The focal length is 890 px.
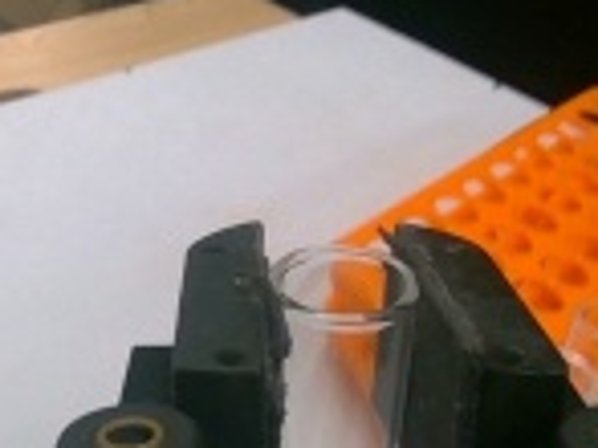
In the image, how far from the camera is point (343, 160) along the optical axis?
44.8 centimetres

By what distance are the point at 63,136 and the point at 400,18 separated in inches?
38.52

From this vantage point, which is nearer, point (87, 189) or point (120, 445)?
point (120, 445)

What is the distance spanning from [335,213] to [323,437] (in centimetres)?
31.4

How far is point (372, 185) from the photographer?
43.3cm

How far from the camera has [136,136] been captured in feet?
1.40

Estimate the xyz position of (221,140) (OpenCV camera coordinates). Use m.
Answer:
(-0.039, -0.041, 0.442)

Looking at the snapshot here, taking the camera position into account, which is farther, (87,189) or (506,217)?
(87,189)

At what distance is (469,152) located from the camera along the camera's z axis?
1.580 ft

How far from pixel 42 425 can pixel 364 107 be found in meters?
0.29

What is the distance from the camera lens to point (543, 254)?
319 millimetres

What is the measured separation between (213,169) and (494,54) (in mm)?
892

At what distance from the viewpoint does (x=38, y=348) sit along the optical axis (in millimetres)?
296

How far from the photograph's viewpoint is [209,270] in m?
0.10

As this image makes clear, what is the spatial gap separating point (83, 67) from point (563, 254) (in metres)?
0.31

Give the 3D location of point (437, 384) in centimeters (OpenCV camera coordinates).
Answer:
(1.3, 1.6, 8.6)

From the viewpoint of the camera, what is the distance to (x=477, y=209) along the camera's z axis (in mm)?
337

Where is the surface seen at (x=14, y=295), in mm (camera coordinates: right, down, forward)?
(-104, 26, 316)

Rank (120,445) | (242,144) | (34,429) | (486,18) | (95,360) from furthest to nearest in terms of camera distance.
1. (486,18)
2. (242,144)
3. (95,360)
4. (34,429)
5. (120,445)

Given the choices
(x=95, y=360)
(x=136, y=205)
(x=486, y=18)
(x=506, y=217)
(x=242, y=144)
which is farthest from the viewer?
(x=486, y=18)

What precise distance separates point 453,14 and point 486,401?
1237 millimetres

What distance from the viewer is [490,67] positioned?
48.76 inches
